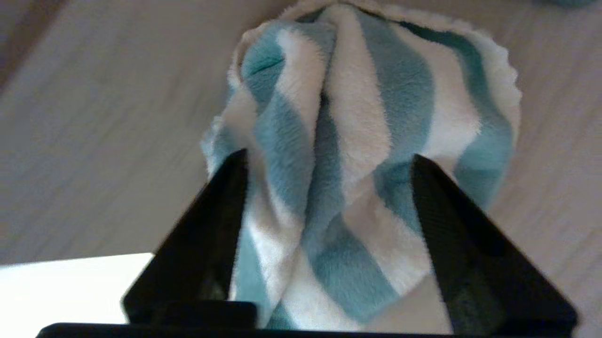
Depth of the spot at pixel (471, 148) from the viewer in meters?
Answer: I'd estimate 0.154m.
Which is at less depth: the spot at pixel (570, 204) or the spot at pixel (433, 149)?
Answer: I'd say the spot at pixel (433, 149).
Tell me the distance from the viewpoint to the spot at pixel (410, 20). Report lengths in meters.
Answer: I'd estimate 0.168m.
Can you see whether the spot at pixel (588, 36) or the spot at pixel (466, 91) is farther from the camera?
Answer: It's the spot at pixel (588, 36).
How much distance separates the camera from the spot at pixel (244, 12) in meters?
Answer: I'd say 0.163m.
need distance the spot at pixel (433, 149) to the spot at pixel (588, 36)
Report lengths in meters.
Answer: It's about 0.138m.
